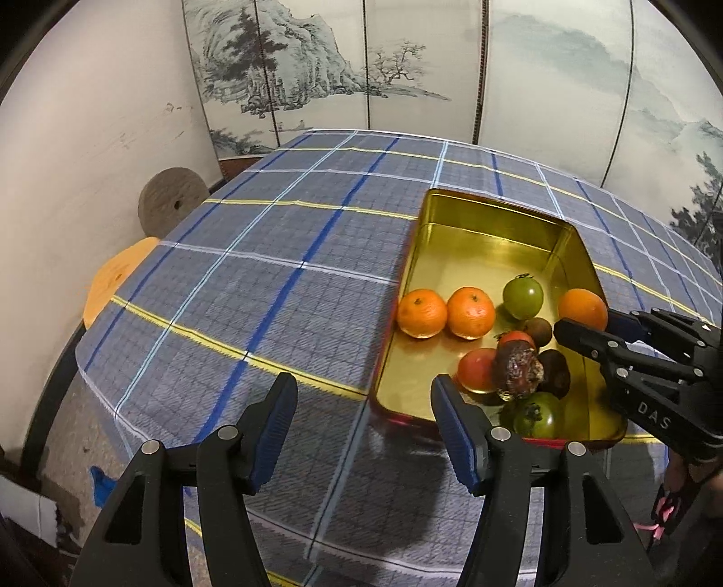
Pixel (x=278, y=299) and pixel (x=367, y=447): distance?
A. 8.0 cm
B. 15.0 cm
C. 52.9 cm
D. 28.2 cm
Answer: B
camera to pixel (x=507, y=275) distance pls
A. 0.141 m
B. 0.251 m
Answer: B
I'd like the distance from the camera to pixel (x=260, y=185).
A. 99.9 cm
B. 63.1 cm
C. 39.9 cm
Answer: C
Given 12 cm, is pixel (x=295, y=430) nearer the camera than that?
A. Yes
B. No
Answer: B
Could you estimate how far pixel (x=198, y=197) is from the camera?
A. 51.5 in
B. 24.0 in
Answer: A
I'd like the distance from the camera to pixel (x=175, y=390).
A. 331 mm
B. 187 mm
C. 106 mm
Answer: B
